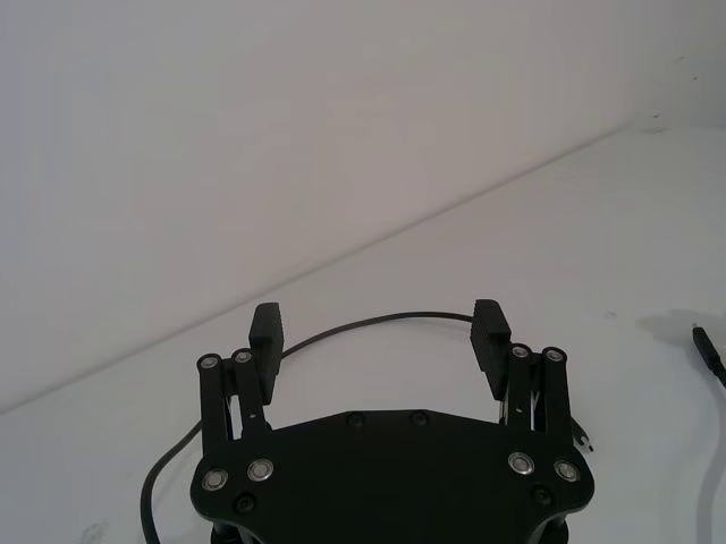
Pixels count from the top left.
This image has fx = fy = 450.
the point at <659, 228> z distance from camera: 43cm.
point-to-point distance the point at <530, 340>–the point at <211, 394>: 27cm.
the point at <211, 394> z-depth: 14cm.
closest to lens, the point at <187, 92> or the point at <609, 175>: The point at <187, 92>.
distant one of the point at <530, 340>, the point at <138, 354>: The point at <138, 354>.
the point at <254, 287> depth estimate: 48cm.
the point at <609, 175> → the point at <254, 287> length: 45cm.
